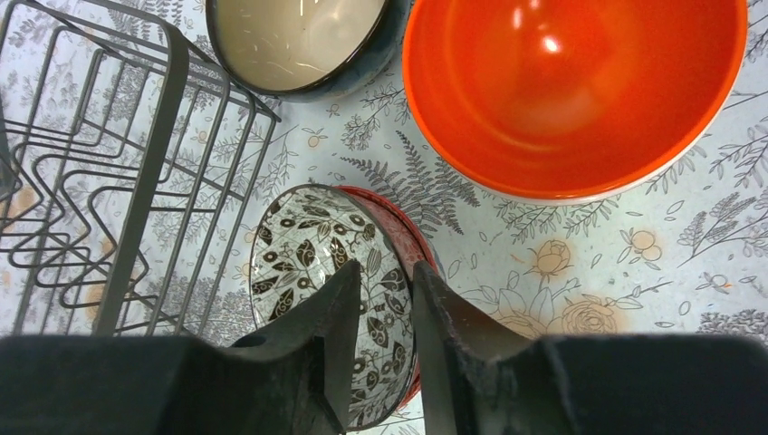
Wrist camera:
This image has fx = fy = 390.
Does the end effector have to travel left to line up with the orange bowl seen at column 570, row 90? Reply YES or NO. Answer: NO.
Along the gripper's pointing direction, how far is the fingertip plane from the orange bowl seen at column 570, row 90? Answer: Approximately 6.8 centimeters.
